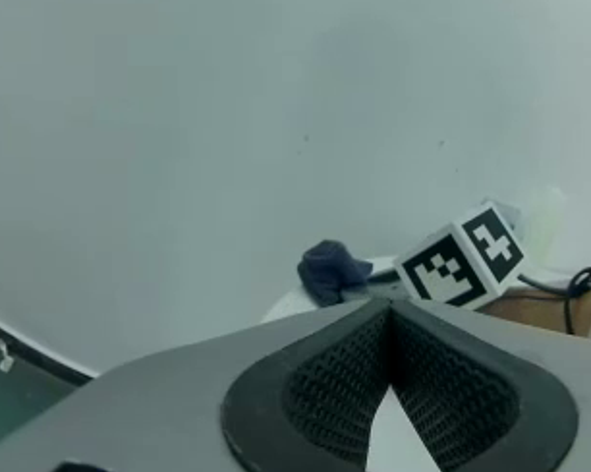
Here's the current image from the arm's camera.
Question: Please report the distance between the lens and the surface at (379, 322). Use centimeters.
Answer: approximately 10.4 cm

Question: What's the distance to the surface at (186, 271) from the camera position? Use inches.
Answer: approximately 24.0 in

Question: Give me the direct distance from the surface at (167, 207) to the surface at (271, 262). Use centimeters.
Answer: approximately 21.6 cm

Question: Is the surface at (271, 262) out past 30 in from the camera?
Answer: no

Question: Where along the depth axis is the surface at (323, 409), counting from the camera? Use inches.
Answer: approximately 3.4 in

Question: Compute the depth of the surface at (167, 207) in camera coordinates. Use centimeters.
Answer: approximately 54.8 cm

